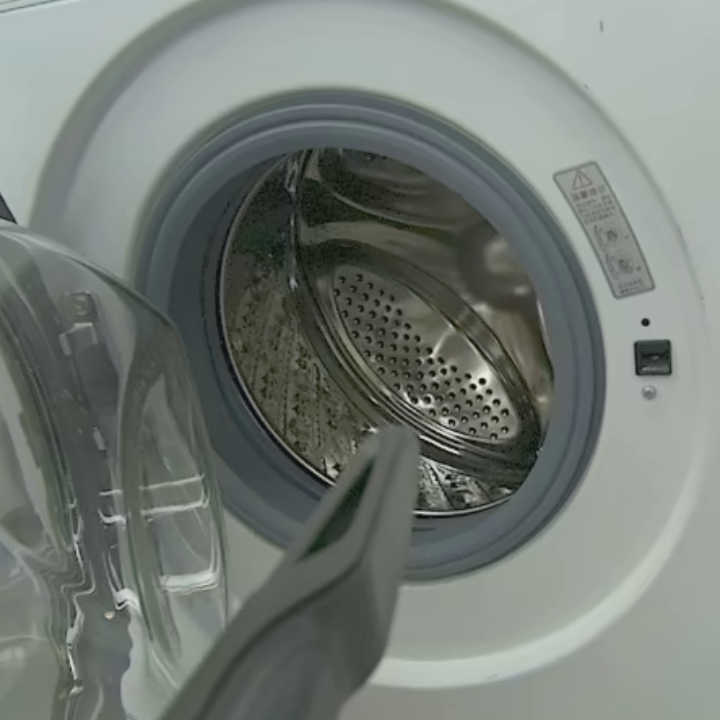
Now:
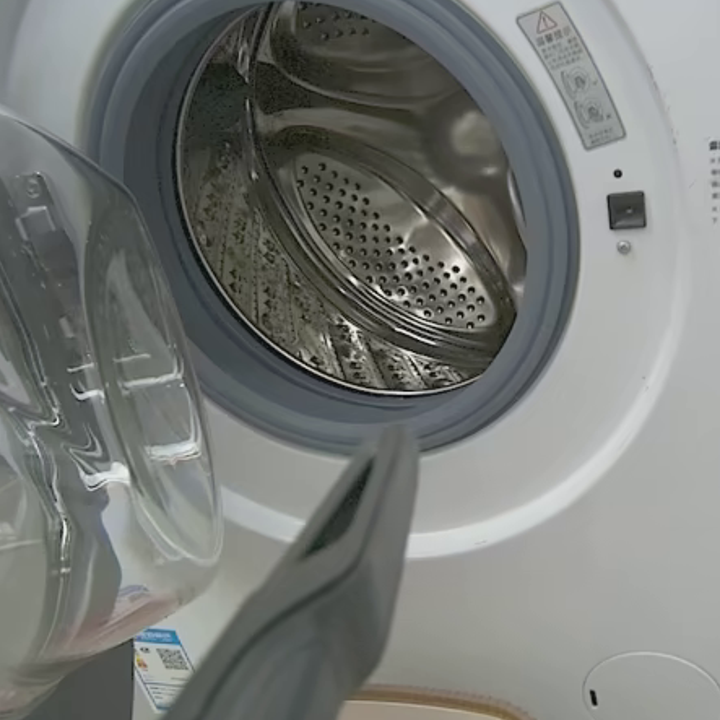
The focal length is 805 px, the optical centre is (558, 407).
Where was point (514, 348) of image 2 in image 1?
[537, 481]
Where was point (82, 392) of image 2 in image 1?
[109, 516]
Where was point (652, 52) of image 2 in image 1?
[683, 214]
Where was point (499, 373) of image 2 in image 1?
[522, 503]
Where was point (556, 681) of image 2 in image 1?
out of view
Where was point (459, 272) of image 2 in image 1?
[485, 384]
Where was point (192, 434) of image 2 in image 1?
[211, 561]
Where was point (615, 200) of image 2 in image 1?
[641, 347]
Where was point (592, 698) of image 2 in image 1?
out of view
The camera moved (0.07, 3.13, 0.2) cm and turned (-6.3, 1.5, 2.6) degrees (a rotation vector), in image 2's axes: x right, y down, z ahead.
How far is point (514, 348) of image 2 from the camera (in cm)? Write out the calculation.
In image 1: (537, 481)
Lens distortion: small
With the camera's turn undone = (537, 481) rotated by (6.3, -1.5, -2.6) degrees = (517, 394)
Shift in y = 394 - 348 = 46 px
Pixels from centre = 394 - 407 = -13 px
Depth = (focal length * move down - pixels from centre * move ahead) / shift = (805 * 3.13 - (-13) * 0.2) / 46 = (2519.65 - (-2.6)) / 46 = 2522.25 / 46 = 54.8 cm
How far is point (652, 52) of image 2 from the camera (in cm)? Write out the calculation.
In image 1: (683, 214)
Lens distortion: small
With the camera's turn undone = (683, 214) rotated by (6.3, -1.5, -2.6) degrees = (654, 113)
Shift in y = 113 - 52 = 61 px
Pixels from centre = 113 - 407 = -294 px
Depth = (focal length * move down - pixels from centre * move ahead) / shift = (805 * 3.13 - (-294) * 0.2) / 61 = (2519.65 - (-58.8)) / 61 = 2578.45 / 61 = 42.3 cm
